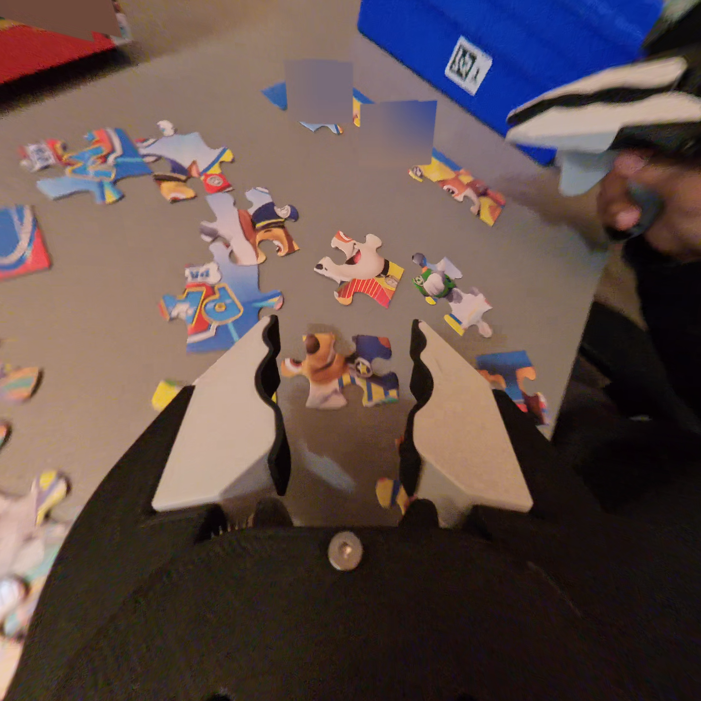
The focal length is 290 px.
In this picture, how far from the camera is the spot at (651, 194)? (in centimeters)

Approximately 22.9 cm.

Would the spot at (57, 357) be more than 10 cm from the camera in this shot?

Yes.

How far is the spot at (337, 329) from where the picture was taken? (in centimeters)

The camera is 19.4 cm from the spot at (337, 329).

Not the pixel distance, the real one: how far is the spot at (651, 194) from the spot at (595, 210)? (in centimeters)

Somewhere around 11.8 cm.

